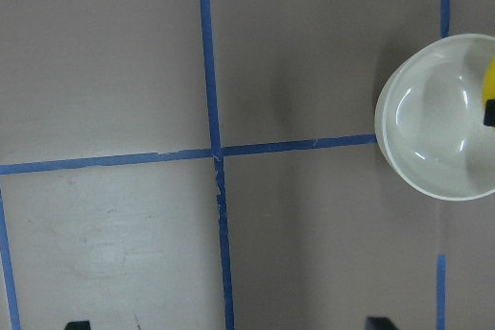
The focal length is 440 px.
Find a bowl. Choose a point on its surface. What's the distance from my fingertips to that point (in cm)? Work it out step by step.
Where the fingertips would meet: pixel (225, 328), depth ≈ 16.0 cm
Bowl: pixel (436, 142), depth ≈ 47.1 cm
Forward = object depth - fingertip depth = 47.1 - 16.0 = 31.1 cm
Right of the fingertips ≈ 24.8 cm
Down from the fingertips ≈ -8.5 cm
Straight-line distance = sqrt(forward^2 + right^2 + down^2) = sqrt(31.1^2 + 24.8^2 + (-8.5)^2) = 40.7 cm
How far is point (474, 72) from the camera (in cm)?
45.4
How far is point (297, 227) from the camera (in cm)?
49.0
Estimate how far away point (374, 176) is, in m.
0.483
